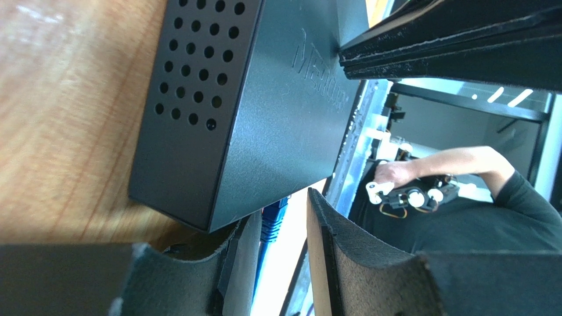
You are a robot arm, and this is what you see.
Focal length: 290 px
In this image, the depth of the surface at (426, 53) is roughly 91 millimeters.
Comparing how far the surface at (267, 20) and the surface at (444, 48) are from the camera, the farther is the surface at (444, 48).
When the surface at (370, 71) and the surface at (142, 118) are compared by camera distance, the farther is the surface at (370, 71).
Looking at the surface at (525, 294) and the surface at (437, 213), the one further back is the surface at (437, 213).
